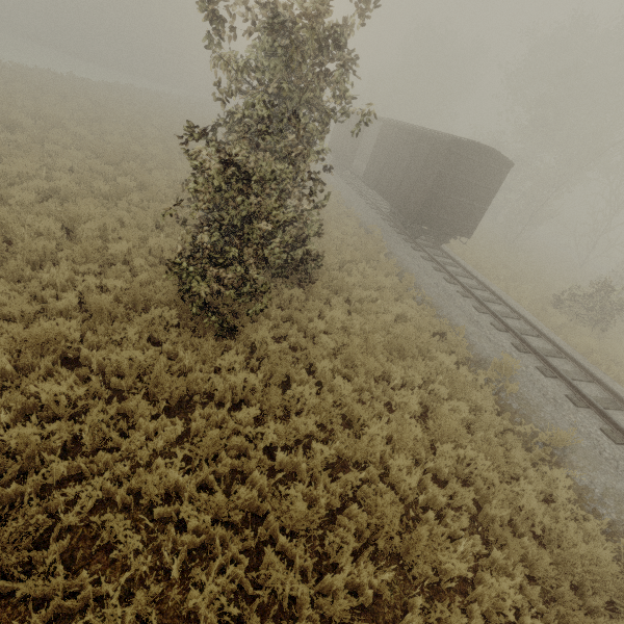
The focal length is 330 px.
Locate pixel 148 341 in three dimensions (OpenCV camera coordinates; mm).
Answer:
(-3260, 586, 6685)

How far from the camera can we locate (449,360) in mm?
8471

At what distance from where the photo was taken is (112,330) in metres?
6.39

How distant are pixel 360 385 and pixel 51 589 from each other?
5480 millimetres

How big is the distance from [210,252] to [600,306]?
53.8 feet

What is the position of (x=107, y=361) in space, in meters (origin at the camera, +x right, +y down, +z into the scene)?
(-3.40, 0.82, 5.61)

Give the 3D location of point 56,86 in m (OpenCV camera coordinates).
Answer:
(-17.10, -15.11, 22.34)

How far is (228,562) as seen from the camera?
13.1ft

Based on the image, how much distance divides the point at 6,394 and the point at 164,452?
7.36 ft

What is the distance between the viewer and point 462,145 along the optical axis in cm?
1365

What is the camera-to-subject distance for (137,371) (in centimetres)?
570

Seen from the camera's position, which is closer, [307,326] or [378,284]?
[307,326]

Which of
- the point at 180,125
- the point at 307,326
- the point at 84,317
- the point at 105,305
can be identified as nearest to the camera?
the point at 105,305

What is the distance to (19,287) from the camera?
6602 millimetres

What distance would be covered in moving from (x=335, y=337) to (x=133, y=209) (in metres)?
7.81

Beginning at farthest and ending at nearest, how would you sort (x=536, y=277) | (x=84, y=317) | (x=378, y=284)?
(x=536, y=277)
(x=378, y=284)
(x=84, y=317)

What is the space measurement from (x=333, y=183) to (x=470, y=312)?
17040mm

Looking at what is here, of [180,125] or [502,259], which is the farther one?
[180,125]

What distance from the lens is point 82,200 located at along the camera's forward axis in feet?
33.6

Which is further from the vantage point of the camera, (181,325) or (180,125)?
(180,125)

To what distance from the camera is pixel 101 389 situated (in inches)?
202

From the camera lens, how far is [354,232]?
661 inches
